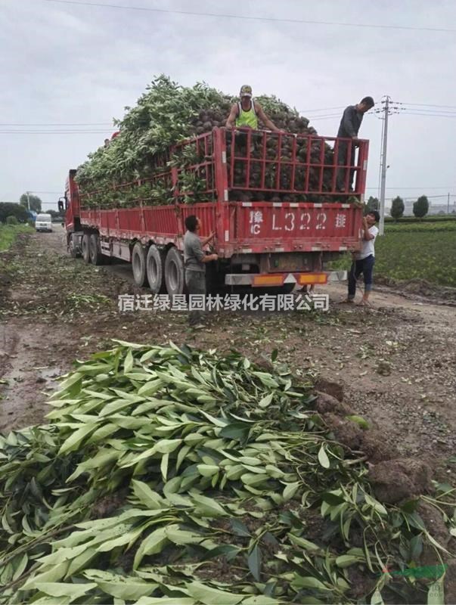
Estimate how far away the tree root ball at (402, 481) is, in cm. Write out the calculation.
Endpoints: (367, 479), (430, 479)
Real span ~ 32.6 cm
Span in the image = 430 - 367 = 63 px
Focal length ~ 480 px
Distance from the camera = focal length * real span / span in the image = 480 * 32.6 / 63 = 248.4 cm
